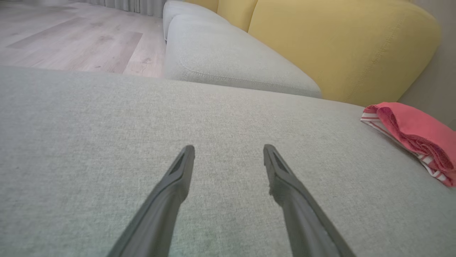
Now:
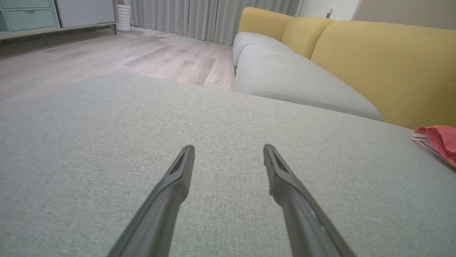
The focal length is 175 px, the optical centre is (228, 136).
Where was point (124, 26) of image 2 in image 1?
out of view
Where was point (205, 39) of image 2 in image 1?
[128, 9]
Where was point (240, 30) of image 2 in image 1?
[169, 0]
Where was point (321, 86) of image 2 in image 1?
[260, 63]
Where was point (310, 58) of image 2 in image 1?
[247, 30]
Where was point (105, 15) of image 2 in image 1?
out of view
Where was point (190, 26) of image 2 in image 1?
out of view
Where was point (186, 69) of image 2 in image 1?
[103, 47]
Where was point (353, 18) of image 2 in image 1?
out of view
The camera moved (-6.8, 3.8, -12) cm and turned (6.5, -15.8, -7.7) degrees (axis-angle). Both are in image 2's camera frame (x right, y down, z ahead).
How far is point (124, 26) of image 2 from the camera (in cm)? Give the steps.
Match in image 1: out of view, so can't triangulate
Depth by eye ~ 263.5 cm
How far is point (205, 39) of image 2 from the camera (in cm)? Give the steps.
Match in image 1: (128, 9)
Lens distortion: small
Without the rotation = (128, 9) rotated by (-6.5, 15.8, 7.7) degrees = (202, 40)
Disparity in x = 202 - 205 = -3 px, too small to triangulate
Depth by eye ~ 338.0 cm
